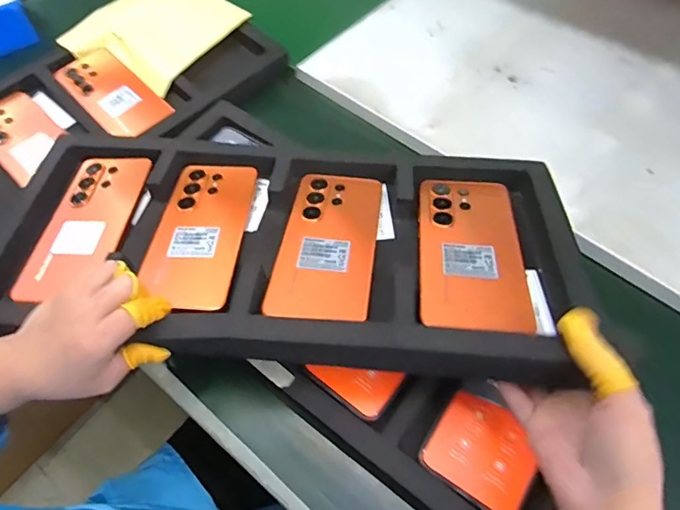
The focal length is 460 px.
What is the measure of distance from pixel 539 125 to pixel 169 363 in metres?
0.475

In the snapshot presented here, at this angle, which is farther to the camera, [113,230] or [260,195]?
[260,195]

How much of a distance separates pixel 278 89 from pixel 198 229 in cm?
26.6

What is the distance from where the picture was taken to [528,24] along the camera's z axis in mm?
642

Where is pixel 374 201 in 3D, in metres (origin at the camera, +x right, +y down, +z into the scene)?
(0.030, -0.049, 0.431)

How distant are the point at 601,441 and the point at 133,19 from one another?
2.246 feet

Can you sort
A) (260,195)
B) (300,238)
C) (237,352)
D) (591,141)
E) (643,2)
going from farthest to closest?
1. (643,2)
2. (591,141)
3. (260,195)
4. (300,238)
5. (237,352)

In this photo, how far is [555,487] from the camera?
28.8cm

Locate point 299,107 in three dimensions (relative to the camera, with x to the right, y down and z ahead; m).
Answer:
(-0.052, -0.181, 0.569)

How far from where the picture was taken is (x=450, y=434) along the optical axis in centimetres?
37.4

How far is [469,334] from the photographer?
31.2 centimetres

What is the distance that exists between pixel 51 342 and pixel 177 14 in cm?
49.6

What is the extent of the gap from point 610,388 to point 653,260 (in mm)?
246

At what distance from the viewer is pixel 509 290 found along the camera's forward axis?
357mm

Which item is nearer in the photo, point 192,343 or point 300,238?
point 192,343

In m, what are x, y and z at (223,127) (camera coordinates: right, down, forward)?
(-0.135, -0.146, 0.518)

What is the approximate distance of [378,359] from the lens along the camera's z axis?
32.0 cm

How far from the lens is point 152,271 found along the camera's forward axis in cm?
36.3

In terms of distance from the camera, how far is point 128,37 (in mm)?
584

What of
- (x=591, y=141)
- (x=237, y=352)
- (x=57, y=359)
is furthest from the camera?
(x=591, y=141)

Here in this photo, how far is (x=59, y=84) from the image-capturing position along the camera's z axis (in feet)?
1.822

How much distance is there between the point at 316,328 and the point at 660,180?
16.53 inches

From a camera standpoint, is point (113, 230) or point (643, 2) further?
point (643, 2)
